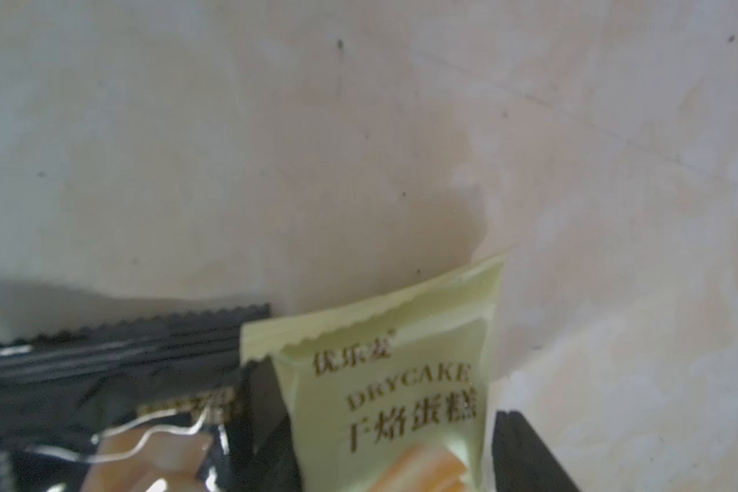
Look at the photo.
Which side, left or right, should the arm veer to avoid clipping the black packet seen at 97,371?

right

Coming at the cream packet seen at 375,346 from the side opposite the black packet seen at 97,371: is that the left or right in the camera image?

right

